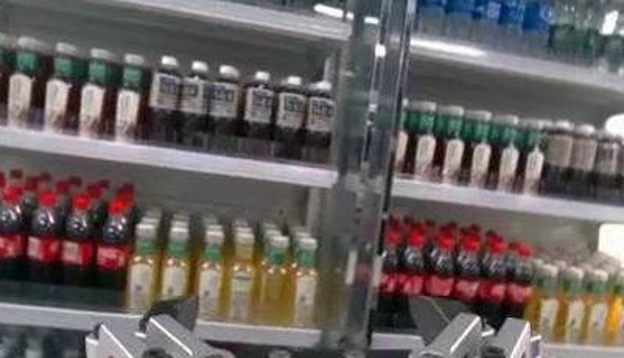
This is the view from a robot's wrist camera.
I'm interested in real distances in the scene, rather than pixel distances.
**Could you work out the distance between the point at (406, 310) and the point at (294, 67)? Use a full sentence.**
A string stretched from the point at (406, 310) to the point at (294, 67) would measure 0.69 meters.

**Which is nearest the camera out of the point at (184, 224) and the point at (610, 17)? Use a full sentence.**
Comparing the point at (184, 224) and the point at (610, 17), the smaller distance from the camera belongs to the point at (184, 224).

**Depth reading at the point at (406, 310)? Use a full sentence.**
The distance from the camera to the point at (406, 310) is 1.22 meters.

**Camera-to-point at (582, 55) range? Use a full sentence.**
The scene depth at the point at (582, 55) is 1.43 meters.

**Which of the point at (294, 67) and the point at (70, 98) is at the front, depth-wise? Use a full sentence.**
Between the point at (294, 67) and the point at (70, 98), the lens is nearest to the point at (70, 98).

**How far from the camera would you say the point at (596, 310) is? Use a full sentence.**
From the look of it, the point at (596, 310) is 1.33 meters from the camera.

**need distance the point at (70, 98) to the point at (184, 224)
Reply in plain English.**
Straight-line distance, the point at (70, 98) to the point at (184, 224): 0.36 meters.

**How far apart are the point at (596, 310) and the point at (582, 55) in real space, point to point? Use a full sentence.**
The real-world distance between the point at (596, 310) and the point at (582, 55) is approximately 0.67 meters.

